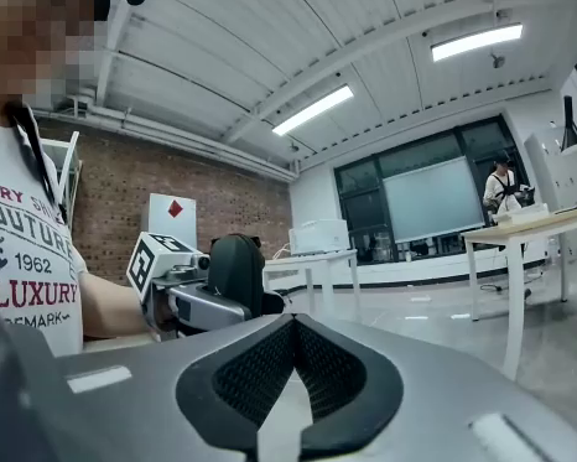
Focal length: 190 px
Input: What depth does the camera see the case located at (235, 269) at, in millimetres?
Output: Roughly 183 millimetres from the viewpoint.
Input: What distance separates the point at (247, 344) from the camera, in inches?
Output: The depth is 3.0 inches.
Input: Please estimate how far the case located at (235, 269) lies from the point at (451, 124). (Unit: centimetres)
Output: Around 409.6 centimetres, point to point.
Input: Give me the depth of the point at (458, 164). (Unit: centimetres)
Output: Its depth is about 238.2 centimetres.
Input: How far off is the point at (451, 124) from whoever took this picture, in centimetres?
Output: Maybe 234.0 centimetres.
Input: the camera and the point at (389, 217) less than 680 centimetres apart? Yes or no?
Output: Yes
